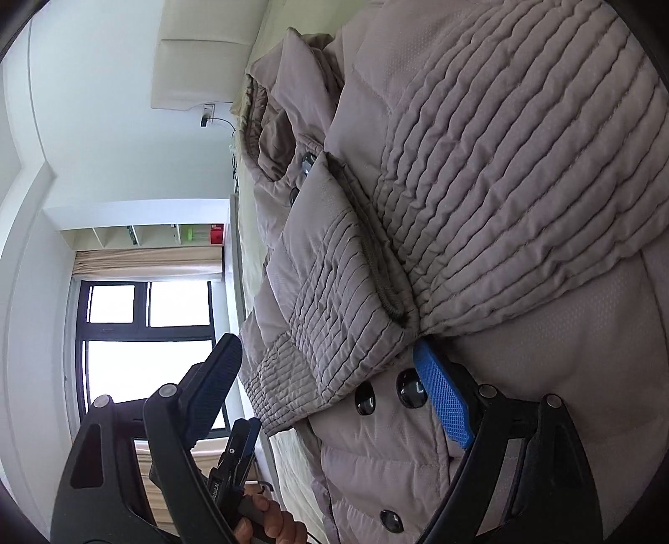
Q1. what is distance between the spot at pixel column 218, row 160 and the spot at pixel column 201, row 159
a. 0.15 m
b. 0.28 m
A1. a

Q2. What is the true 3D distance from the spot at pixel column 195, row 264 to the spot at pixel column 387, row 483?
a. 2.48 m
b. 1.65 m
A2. a

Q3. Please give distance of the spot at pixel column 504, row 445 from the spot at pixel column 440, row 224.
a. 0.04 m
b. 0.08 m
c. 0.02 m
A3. b

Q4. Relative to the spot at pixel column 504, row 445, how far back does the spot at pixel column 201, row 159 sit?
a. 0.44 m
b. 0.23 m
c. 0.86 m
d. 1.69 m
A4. d

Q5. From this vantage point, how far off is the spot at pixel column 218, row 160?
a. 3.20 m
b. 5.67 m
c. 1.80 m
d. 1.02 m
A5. c

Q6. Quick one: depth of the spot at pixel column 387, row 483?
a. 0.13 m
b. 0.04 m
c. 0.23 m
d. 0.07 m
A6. a

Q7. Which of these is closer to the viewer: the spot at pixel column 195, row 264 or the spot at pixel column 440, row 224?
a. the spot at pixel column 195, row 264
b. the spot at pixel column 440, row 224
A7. b

